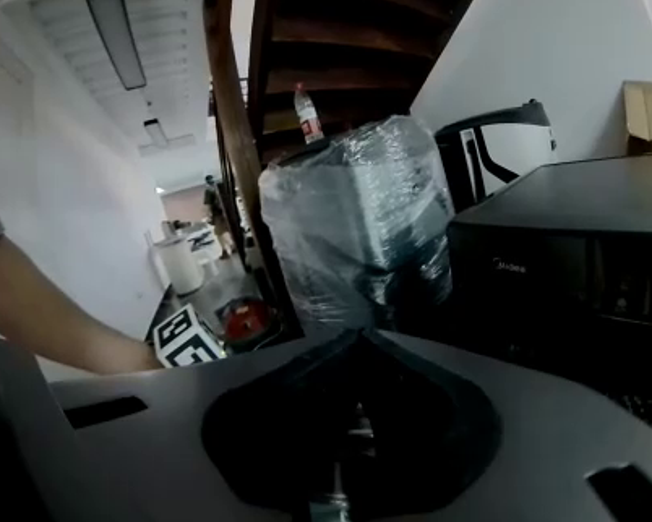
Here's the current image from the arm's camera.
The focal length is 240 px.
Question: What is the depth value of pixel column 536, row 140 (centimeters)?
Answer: 74.0

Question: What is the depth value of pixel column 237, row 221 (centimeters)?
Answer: 305.9

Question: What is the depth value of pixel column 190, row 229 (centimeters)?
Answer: 420.6

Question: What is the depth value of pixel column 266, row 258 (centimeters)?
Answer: 144.7

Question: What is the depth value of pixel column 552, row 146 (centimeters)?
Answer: 75.9

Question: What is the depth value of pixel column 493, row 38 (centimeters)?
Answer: 84.3

